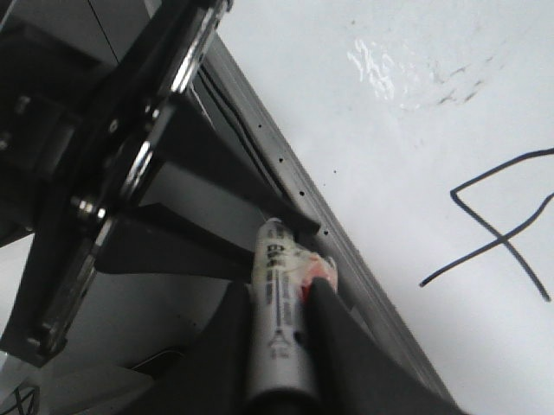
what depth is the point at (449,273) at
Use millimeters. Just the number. 228
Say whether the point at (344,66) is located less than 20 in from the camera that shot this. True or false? True.
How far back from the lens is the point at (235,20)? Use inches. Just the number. 13.4
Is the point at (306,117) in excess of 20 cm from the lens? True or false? True.
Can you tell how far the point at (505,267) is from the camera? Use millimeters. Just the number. 211
